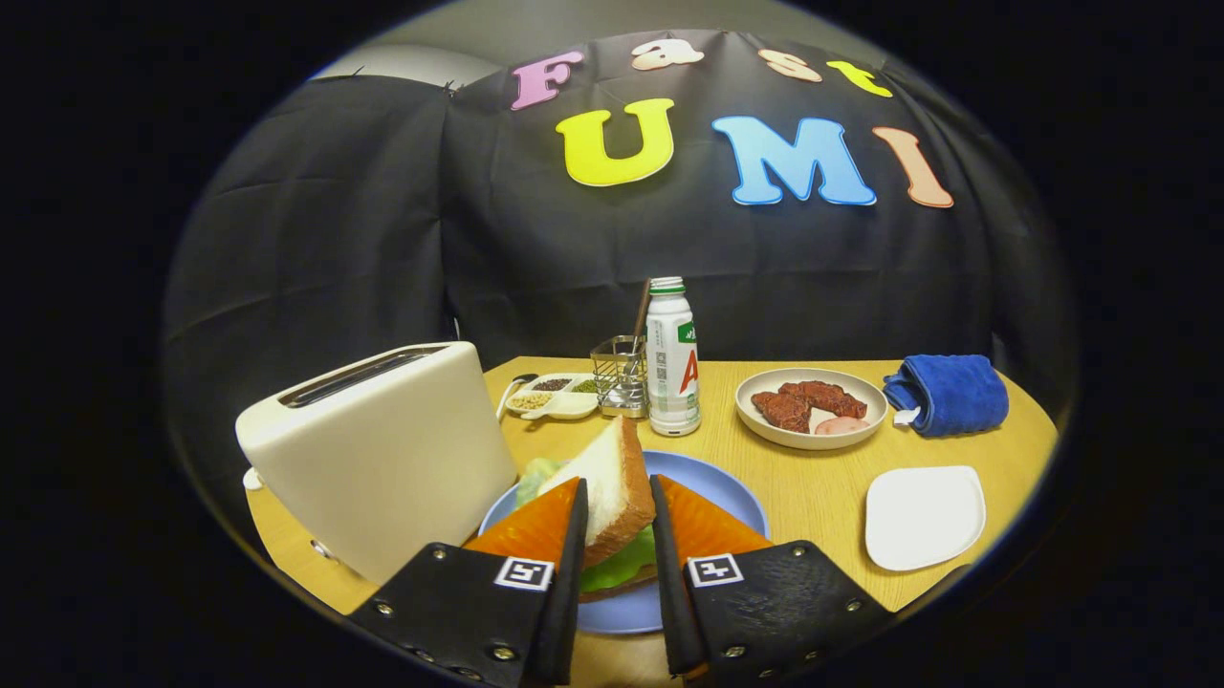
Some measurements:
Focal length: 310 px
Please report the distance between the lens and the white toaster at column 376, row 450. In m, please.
0.126 m.

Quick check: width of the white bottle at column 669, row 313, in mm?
55 mm.

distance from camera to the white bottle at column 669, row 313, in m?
0.326 m.

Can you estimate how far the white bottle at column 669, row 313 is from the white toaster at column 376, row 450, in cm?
30.1 cm.

